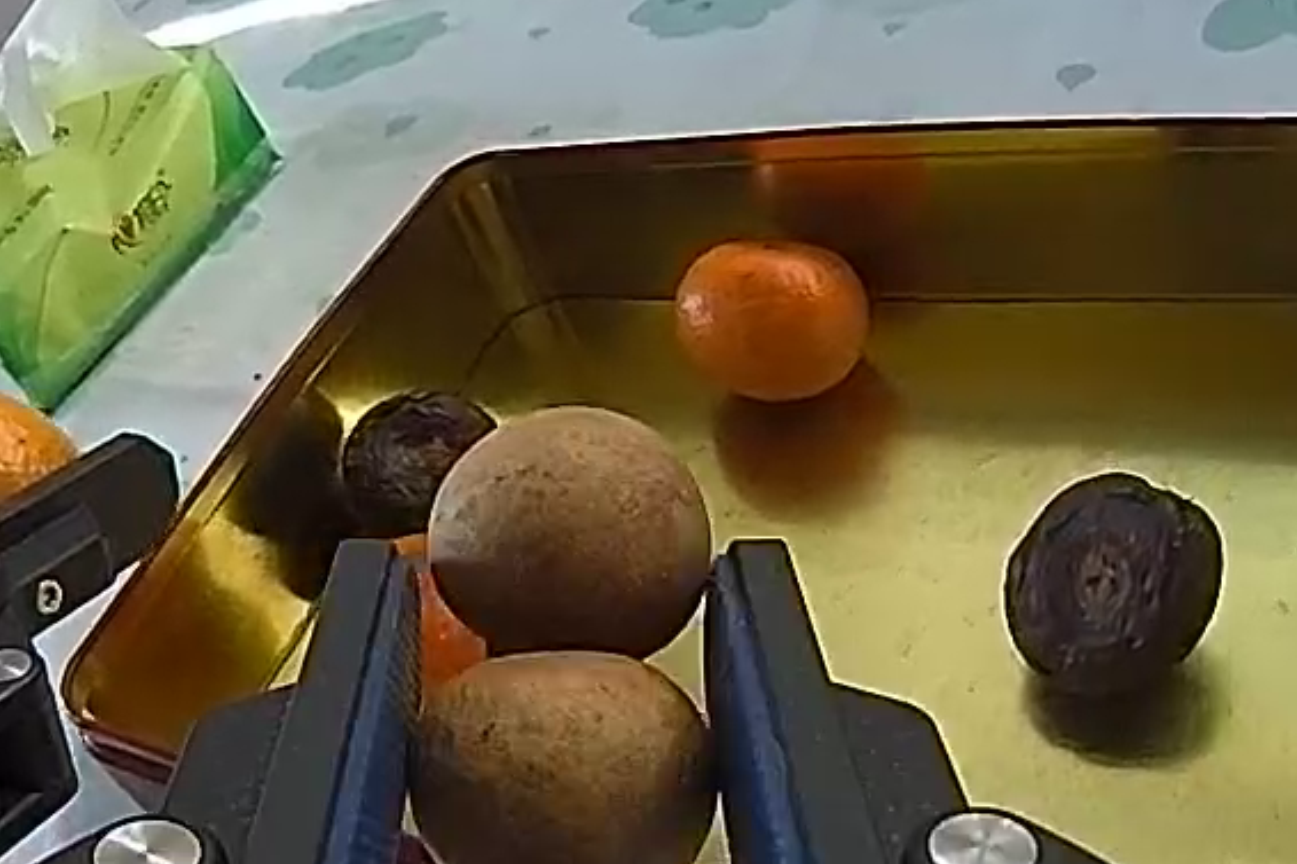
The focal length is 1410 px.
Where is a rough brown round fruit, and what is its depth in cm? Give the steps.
Pixel: (562, 523)
Endpoints: (427, 533), (708, 529)
Apparent span = √((708 - 427)² + (533 - 529)²) = 281 px
Physical span ≈ 2.5 cm
Depth = focal length × physical span / apparent span = 1410 × 2.5 / 281 = 12.5 cm
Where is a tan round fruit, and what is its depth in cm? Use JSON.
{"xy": [562, 771], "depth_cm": 10.1}
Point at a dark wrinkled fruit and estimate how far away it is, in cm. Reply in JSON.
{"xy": [1110, 585], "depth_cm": 21.4}
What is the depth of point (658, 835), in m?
0.102
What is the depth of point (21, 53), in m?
0.415
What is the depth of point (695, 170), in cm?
32.6
